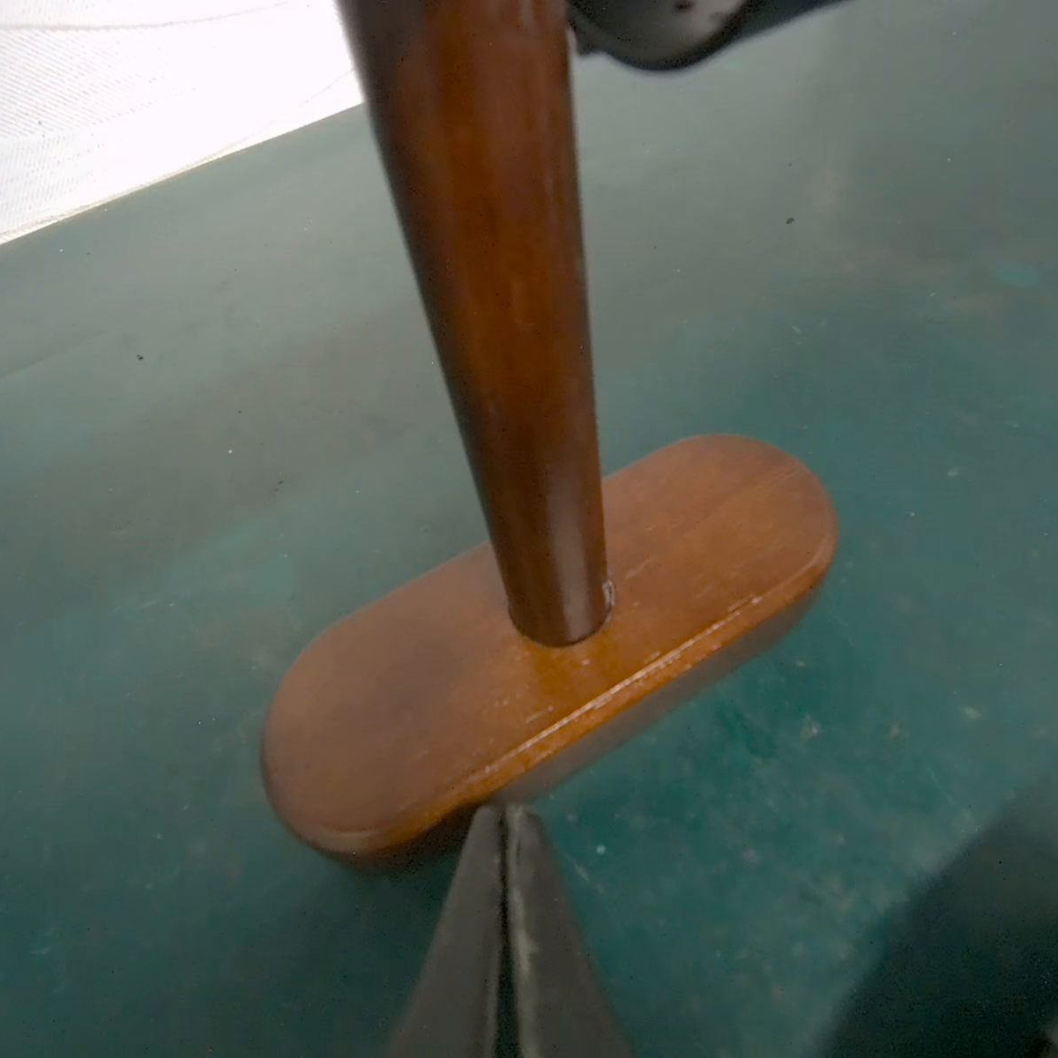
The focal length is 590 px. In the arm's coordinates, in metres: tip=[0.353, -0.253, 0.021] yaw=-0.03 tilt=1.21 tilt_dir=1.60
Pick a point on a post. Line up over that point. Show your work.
Post: at (460, 63)
Spot straight below the gripper: (517, 866)
Offset right in the image ≈ 0.012 m (measured parallel to the ground, though from here the point appears left of the landing spot)
Offset up in the image ≈ 0.032 m
Image right, in the arm's axes = (cos(yaw), sin(yaw)) = (cos(-0.03), sin(-0.03)) = (1.000, -0.030)
Image up, in the arm's axes = (-sin(yaw), cos(yaw)) = (0.030, 1.000)
Move = offset right · image right + offset up · image up = 0.012 · (1.000, -0.030) + 0.032 · (0.030, 1.000) = (0.013, 0.032) m
New position = tip + move = (0.353, -0.253) + (0.013, 0.032) = (0.366, -0.221) m
Length of the move = √(0.013² + 0.032²) = 0.035 m
Lined up to begin with (within 0.02 m)? 0.035 ≥ 0.02, so no
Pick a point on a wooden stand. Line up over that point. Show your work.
Wooden stand: at (466, 689)
Spot straight below the gripper: (517, 866)
Offset right in the image ≈ -0.006 m
Offset up in the image ≈ 0.024 m
Image right, in the arm's axes = (cos(yaw), sin(yaw)) = (cos(-0.03), sin(-0.03)) = (1.000, -0.030)
Image up, in the arm's axes = (-sin(yaw), cos(yaw)) = (0.030, 1.000)
Move = offset right · image right + offset up · image up = -0.006 · (1.000, -0.030) + 0.024 · (0.030, 1.000) = (-0.005, 0.024) m
New position = tip + move = (0.353, -0.253) + (-0.005, 0.024) = (0.348, -0.229) m
Length of the move = √((-0.005)² + 0.024²) = 0.025 m
Lined up to begin with (within 0.02 m)? 0.025 ≥ 0.02, so no
